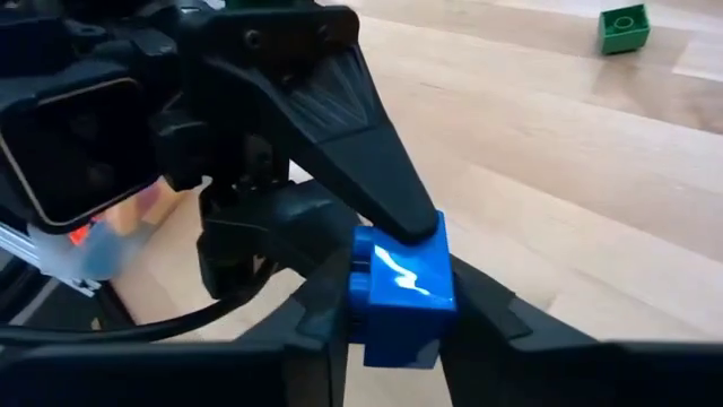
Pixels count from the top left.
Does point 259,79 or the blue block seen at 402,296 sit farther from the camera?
point 259,79

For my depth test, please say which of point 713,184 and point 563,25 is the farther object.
point 563,25

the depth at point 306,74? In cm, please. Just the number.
11.7

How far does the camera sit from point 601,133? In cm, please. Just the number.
30.2

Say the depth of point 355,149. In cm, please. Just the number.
9.9

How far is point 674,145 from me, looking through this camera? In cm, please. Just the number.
27.7

